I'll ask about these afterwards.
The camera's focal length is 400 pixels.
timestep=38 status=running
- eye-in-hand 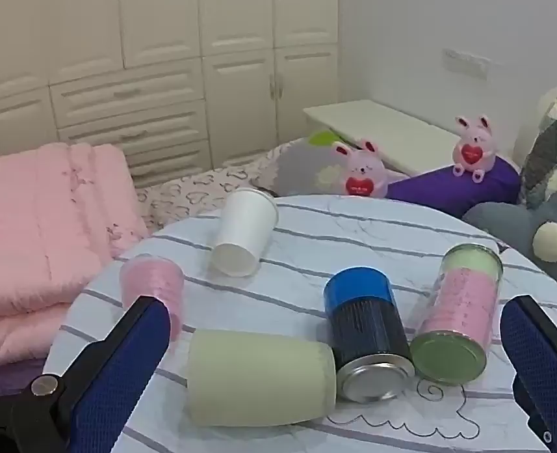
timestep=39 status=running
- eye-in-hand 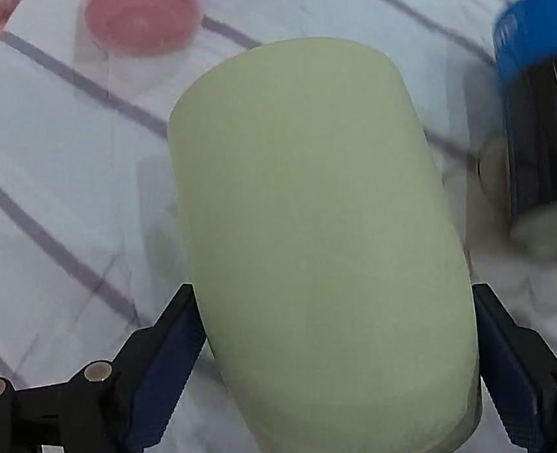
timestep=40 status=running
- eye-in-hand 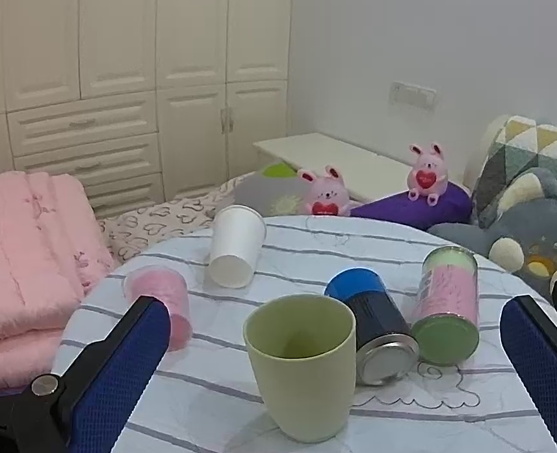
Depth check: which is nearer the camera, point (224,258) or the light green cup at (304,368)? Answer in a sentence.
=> Depth-wise, of point (224,258) and the light green cup at (304,368), the nearer is the light green cup at (304,368).
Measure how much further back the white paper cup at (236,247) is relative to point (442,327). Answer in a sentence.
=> The front-to-back separation from point (442,327) back to the white paper cup at (236,247) is 13 centimeters.
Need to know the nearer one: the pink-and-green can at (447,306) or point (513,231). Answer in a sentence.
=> Measured from the camera, the closer of the pink-and-green can at (447,306) and point (513,231) is the pink-and-green can at (447,306).
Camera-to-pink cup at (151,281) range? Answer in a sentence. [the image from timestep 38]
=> Along the camera's viewing axis, the pink cup at (151,281) is 37 centimeters out.
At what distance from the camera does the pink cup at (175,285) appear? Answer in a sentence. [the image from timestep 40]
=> The camera depth at the pink cup at (175,285) is 39 centimeters.
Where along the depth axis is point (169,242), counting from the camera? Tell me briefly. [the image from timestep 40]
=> In camera coordinates, point (169,242) has a depth of 57 centimeters.
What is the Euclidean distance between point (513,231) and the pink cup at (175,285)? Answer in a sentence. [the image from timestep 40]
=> The straight-line distance between point (513,231) and the pink cup at (175,285) is 81 centimeters.
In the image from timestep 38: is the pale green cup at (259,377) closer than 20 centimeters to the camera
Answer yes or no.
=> No.
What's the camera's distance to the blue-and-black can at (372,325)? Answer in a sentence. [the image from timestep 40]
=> Judging by eye, the blue-and-black can at (372,325) is 33 centimeters from the camera.
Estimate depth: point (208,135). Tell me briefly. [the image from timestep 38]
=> Measured from the camera, point (208,135) is 205 centimeters away.
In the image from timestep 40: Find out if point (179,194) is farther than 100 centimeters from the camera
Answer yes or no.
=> Yes.
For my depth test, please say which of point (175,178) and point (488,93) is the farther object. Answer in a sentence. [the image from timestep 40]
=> Between point (488,93) and point (175,178), the one that lies farther from the camera is point (175,178).
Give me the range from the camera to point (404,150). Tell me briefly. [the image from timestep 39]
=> The camera's distance to point (404,150) comes out to 9 centimeters.
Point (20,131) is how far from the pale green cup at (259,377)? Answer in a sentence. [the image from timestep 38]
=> Taking depth into account, the pale green cup at (259,377) and point (20,131) are 194 centimeters apart.
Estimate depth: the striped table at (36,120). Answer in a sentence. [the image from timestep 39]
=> Measured from the camera, the striped table at (36,120) is 16 centimeters away.
